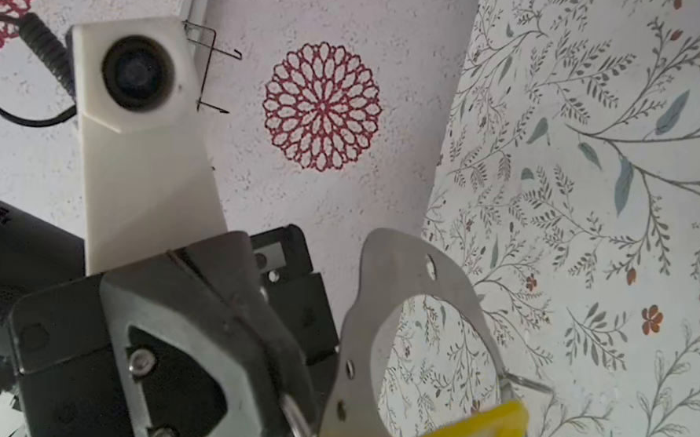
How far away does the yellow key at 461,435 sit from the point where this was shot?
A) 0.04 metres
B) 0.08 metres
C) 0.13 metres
C
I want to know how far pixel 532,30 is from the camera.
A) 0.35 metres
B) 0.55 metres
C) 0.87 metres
B
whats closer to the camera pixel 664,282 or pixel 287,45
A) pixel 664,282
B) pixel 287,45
A
